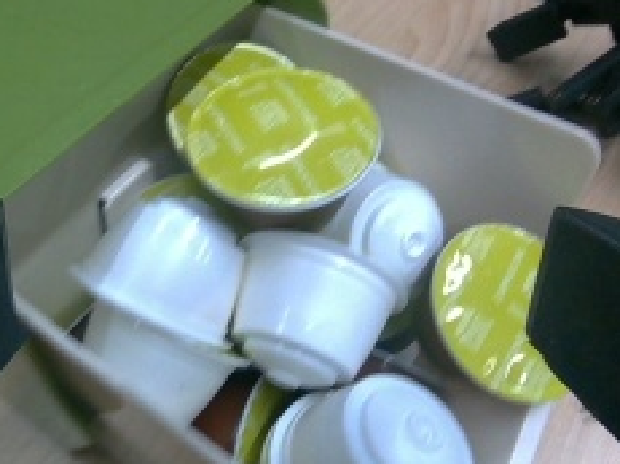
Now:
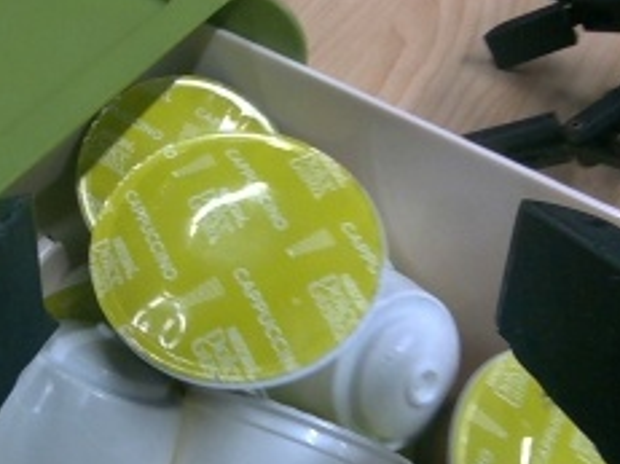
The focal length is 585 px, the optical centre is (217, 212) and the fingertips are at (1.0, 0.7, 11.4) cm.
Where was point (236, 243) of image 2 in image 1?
[282, 131]
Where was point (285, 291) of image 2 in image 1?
[314, 156]
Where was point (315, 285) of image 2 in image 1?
[334, 153]
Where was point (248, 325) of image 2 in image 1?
[291, 175]
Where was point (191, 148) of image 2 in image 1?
[250, 79]
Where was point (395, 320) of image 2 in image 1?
[394, 198]
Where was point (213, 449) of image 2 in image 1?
[268, 273]
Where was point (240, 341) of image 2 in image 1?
[285, 183]
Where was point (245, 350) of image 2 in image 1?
[289, 188]
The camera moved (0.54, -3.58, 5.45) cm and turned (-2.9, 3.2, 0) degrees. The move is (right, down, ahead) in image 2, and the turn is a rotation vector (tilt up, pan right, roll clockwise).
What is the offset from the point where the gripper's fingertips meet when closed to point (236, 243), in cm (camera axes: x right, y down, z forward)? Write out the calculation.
In image 1: (282, 131)
Lens distortion: small
Corrected for the turn = (282, 131) rotated by (2.9, -3.2, 0) degrees = (249, 101)
Shift in y = 101 − 243 = -142 px
Pixels from centre = 101 − 212 = -111 px
Depth = (focal length × move down − pixels from centre × move ahead) ÷ shift = (585 × (-3.58) − (-111) × 5.45) ÷ (-142) = (-2094.3 − (-604.95)) ÷ (-142) = -1489.35 ÷ (-142) = 10.5 cm
Right of the camera = (x − centre x) × depth ÷ focal length = (236 − 217) × 10.5 ÷ 585 = 0.3 cm
Down from the camera = (y − centre y) × depth ÷ focal length = (243 − 212) × 10.5 ÷ 585 = 0.6 cm
From the fingertips = (right, down, depth) − fingertips = (0.3, 0.6, 10.5) − (1.0, 0.7, 11.4) = (-0.7, -0.1, -0.9) cm
Would closing now pinch that exact spot? yes
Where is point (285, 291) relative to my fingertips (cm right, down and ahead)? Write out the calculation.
In image 1: (314, 156)
Lens distortion: small
Corrected for the turn = (314, 156) rotated by (2.9, -3.2, 0) degrees = (281, 126)
Shift in y = 126 − 291 = -165 px
Pixels from centre = 126 − 212 = -86 px
Depth = (focal length × move down − pixels from centre × move ahead) ÷ shift = (585 × (-3.58) − (-86) × 5.45) ÷ (-165) = (-2094.3 − (-468.7)) ÷ (-165) = -1625.6 ÷ (-165) = 9.9 cm
Right of the camera = (x − centre x) × depth ÷ focal length = (285 − 217) × 9.9 ÷ 585 = 1.2 cm
Down from the camera = (y − centre y) × depth ÷ focal length = (291 − 212) × 9.9 ÷ 585 = 1.3 cm
From the fingertips = (right, down, depth) − fingertips = (1.2, 1.3, 9.9) − (1.0, 0.7, 11.4) = (0.2, 0.6, -1.5) cm
Would closing now pinch that exact spot? yes
